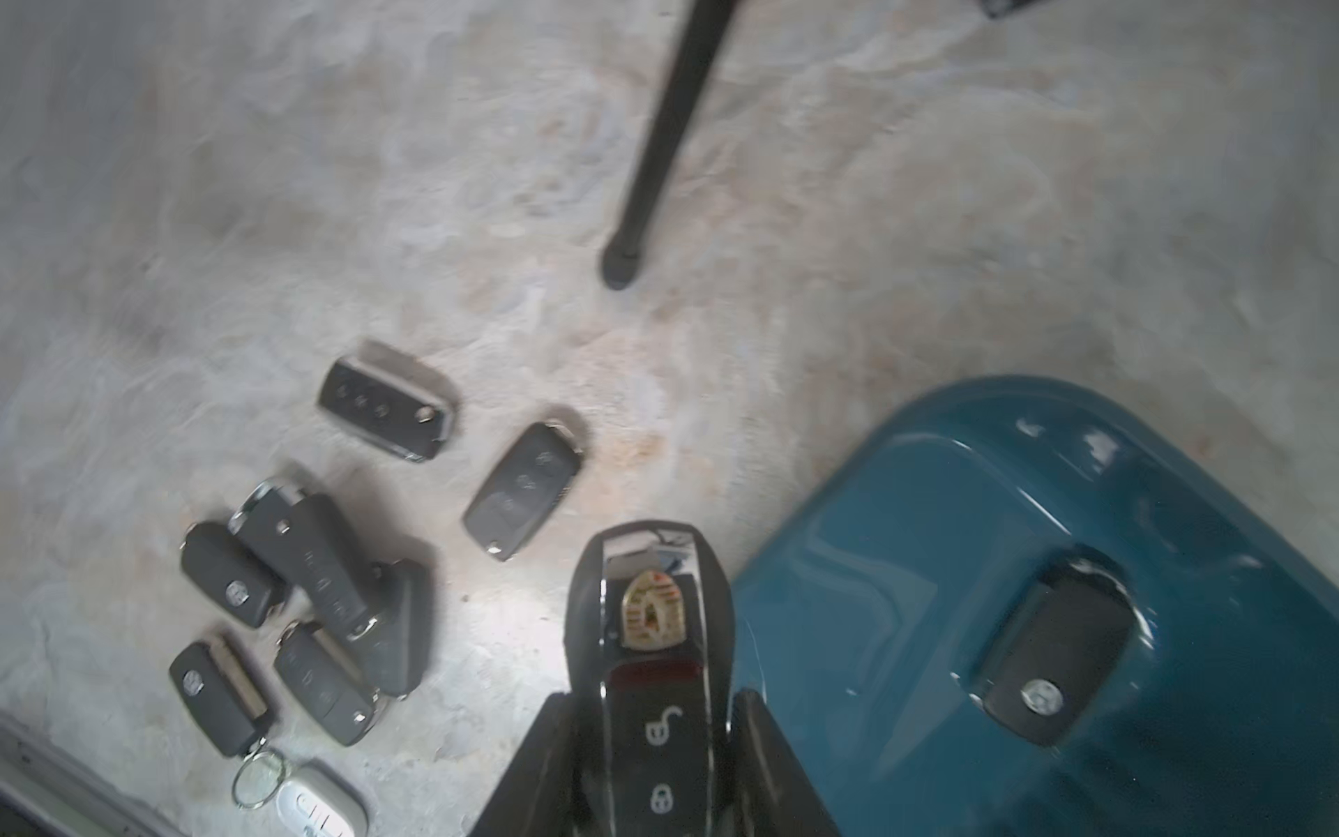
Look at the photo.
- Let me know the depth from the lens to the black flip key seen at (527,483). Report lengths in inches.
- The camera sees the black flip key seen at (527,483) at a depth of 8.9 inches.
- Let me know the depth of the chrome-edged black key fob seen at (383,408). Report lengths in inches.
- The camera sees the chrome-edged black key fob seen at (383,408) at a depth of 9.5 inches.
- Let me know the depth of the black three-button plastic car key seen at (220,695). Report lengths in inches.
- The camera sees the black three-button plastic car key seen at (220,695) at a depth of 10.7 inches.
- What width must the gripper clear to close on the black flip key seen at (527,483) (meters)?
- The estimated width of the black flip key seen at (527,483) is 0.034 meters.
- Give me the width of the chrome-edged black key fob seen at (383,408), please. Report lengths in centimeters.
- To fit around the chrome-edged black key fob seen at (383,408), the fingers should spread 3.5 centimeters.
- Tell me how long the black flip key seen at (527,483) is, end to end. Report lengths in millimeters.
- The object referred to as the black flip key seen at (527,483) is roughly 68 millimeters long.
